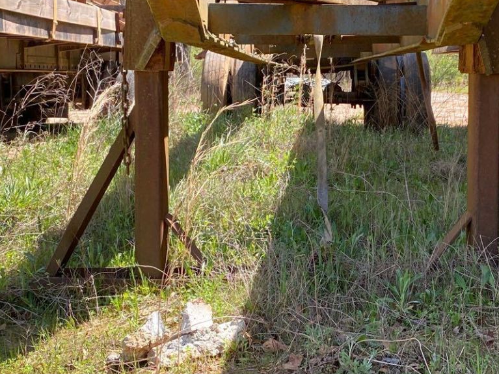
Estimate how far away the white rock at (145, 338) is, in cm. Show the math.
Endpoints: (121, 361), (163, 322)
Physical span ~ 21.2 cm
Span in the image = sqrt((163 - 121)**2 + (361 - 322)**2) = 57 px
Focal length ~ 760 px
Distance = focal length * physical span / span in the image = 760 * 21.2 / 57 = 282.7 cm
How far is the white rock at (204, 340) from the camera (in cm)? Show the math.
Endpoints: (153, 360), (245, 325)
Physical span ~ 37.1 cm
Span in the image = sqrt((245 - 153)**2 + (360 - 325)**2) = 98 px
Distance = focal length * physical span / span in the image = 760 * 37.1 / 98 = 287.7 cm
